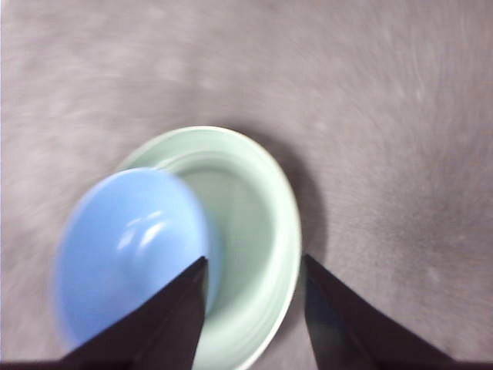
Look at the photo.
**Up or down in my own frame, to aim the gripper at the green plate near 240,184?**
It's down.

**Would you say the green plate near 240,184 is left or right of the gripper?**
The green plate near 240,184? left.

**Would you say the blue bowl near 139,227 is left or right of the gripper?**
The blue bowl near 139,227? left.

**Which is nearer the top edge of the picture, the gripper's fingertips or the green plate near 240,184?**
The green plate near 240,184 is closer to the top edge than the gripper's fingertips.

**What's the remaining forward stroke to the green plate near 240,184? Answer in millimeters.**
155 mm along the approach axis.

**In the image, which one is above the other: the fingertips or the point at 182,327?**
The fingertips appear above the point at 182,327 in the image.

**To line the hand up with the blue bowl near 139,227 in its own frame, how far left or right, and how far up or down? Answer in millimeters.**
You'd move 97 mm to the left and 70 mm down.

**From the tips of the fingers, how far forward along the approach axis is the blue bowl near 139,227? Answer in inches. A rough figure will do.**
Estimated 6 in.

